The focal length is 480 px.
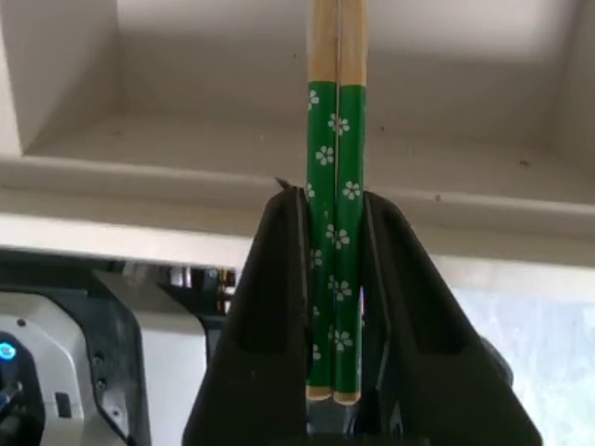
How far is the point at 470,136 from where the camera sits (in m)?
0.360

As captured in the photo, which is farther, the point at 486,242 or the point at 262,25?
the point at 262,25

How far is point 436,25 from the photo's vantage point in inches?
13.24

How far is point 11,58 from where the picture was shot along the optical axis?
9.61 inches

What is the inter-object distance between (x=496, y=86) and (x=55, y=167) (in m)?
0.295

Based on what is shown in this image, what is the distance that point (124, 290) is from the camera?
1.185ft

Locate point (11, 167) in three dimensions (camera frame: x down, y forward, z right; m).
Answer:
(-0.029, 0.251, -0.151)

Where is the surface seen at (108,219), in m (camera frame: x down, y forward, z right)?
(-0.002, 0.226, -0.089)

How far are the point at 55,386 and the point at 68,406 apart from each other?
0.069ft

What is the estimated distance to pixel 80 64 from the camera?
306 mm

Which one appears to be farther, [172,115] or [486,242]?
[172,115]

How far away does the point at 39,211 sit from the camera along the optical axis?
0.229 metres

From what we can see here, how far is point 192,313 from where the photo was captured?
341mm

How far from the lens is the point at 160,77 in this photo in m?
0.362

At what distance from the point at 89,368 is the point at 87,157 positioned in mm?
204

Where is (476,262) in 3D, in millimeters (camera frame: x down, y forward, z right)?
(18, 216, 80)

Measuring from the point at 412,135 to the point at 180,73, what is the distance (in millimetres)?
180

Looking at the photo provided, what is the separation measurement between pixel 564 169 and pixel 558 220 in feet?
0.257

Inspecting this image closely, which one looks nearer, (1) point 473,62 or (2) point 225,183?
(2) point 225,183

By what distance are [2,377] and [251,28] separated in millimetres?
338

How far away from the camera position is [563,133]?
0.327 m
